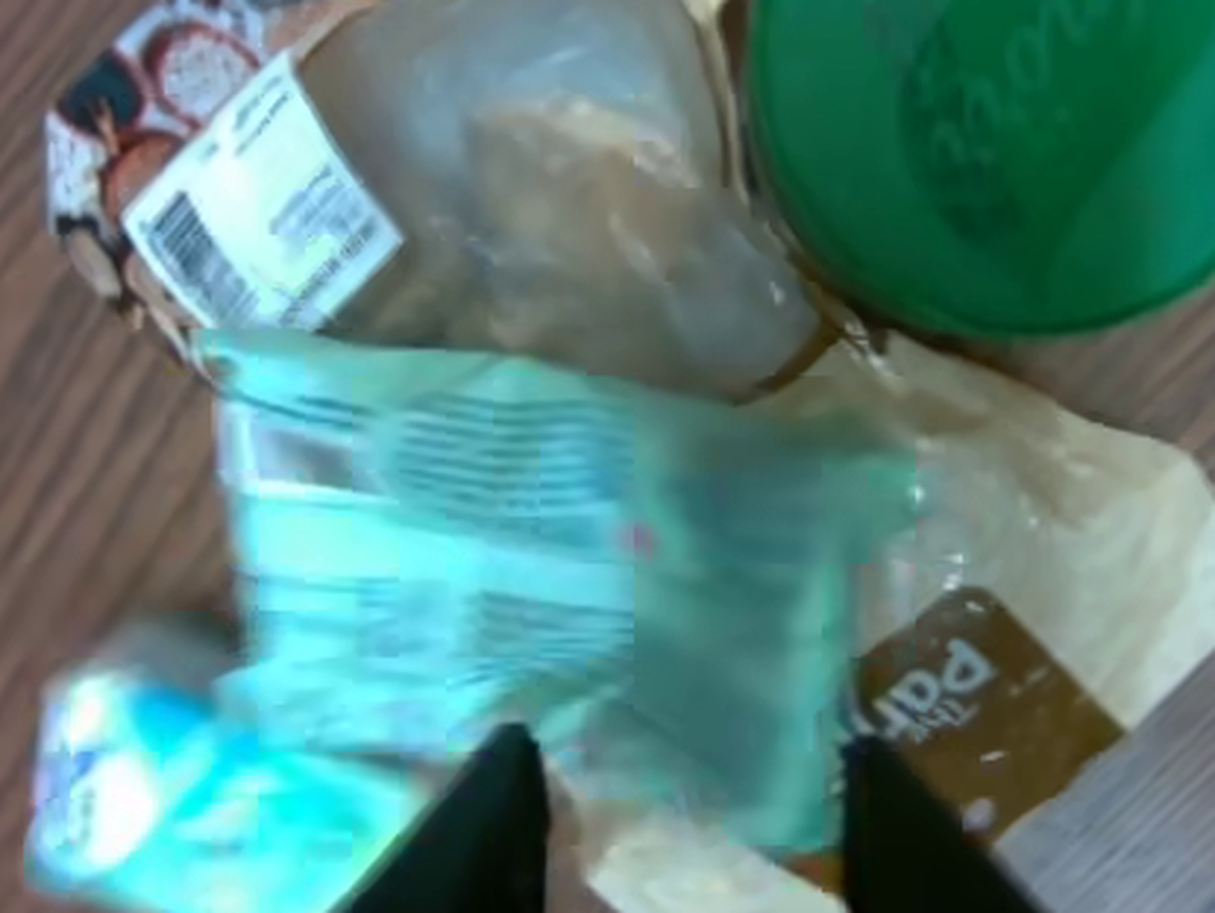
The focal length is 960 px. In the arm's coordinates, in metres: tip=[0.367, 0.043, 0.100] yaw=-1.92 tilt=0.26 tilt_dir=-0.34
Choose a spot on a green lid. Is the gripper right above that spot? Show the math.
Green lid: at (1055, 98)
Going straight down, the gripper lands at: (721, 589)
Error right in the image ~ 0.038 m
Error up in the image ~ 0.070 m
Image right, in the arm's axes = (cos(yaw), sin(yaw)) = (cos(-1.92), sin(-1.92)) = (-0.342, -0.940)
Image up, in the arm's axes = (-sin(yaw), cos(yaw)) = (0.940, -0.342)
Move = error right * image right + error up * image up = 0.038 * (-0.342, -0.940) + 0.070 * (0.940, -0.342) = (0.053, -0.060) m
New position = tip + move = (0.367, 0.043) + (0.053, -0.060) = (0.420, -0.017) m
Distance to move = sqrt(0.053**2 + (-0.060)**2) = 0.080 m
Lined up (within 0.02 m)? 0.080 >= 0.02, so no
